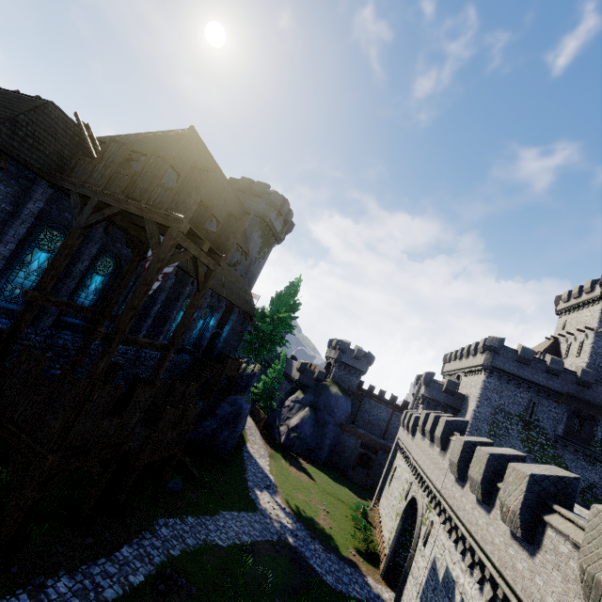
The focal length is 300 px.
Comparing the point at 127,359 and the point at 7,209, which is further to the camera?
the point at 127,359

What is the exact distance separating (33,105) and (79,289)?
7.95m

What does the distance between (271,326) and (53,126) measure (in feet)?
73.1

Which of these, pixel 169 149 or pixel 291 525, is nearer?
pixel 169 149

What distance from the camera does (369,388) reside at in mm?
52281

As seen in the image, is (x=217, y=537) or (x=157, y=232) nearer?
(x=157, y=232)

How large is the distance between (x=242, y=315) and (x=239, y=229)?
67.6ft

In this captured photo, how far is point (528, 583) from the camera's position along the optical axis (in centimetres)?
808

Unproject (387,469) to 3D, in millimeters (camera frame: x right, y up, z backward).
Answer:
(9874, -19370, -34531)

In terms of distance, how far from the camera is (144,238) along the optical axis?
45.0 ft

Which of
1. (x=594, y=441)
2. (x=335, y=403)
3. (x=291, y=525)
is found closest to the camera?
(x=291, y=525)

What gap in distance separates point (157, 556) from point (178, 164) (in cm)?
2232

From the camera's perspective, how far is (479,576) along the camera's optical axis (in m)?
10.9

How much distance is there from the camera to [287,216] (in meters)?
39.0

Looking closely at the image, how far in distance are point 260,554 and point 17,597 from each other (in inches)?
507

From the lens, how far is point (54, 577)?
899 cm

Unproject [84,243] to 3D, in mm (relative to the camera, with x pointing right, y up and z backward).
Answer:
(-10495, 2800, -14570)

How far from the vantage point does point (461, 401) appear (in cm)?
3900

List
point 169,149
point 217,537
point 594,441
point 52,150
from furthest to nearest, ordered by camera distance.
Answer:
point 594,441 > point 169,149 > point 217,537 > point 52,150

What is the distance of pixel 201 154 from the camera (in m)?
26.2

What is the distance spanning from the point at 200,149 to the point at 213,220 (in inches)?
249

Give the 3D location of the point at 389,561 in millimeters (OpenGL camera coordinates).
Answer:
(6455, -18888, -21859)

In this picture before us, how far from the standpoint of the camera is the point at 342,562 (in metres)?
21.5
